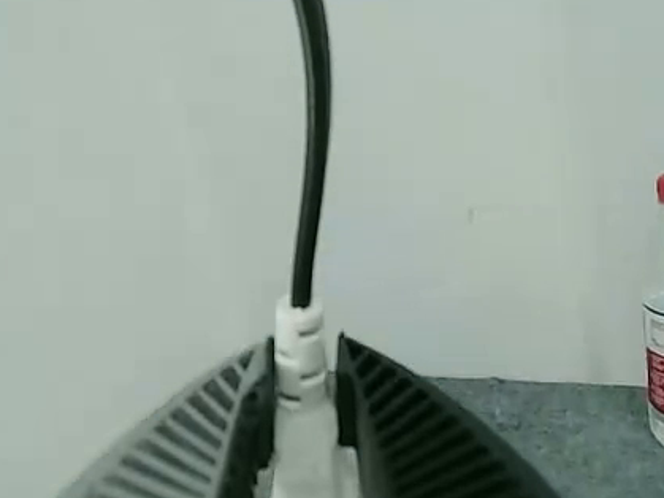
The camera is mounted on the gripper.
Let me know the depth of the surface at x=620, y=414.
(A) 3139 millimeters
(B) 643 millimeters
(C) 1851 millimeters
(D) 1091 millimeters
B

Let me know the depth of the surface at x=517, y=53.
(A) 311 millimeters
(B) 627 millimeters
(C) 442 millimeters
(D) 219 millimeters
B

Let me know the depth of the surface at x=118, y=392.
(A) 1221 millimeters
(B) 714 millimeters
B

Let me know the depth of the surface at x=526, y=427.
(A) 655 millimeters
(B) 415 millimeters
A

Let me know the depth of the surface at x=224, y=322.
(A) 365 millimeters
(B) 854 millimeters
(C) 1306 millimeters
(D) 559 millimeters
B

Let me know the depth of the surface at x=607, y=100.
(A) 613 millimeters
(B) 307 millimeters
A

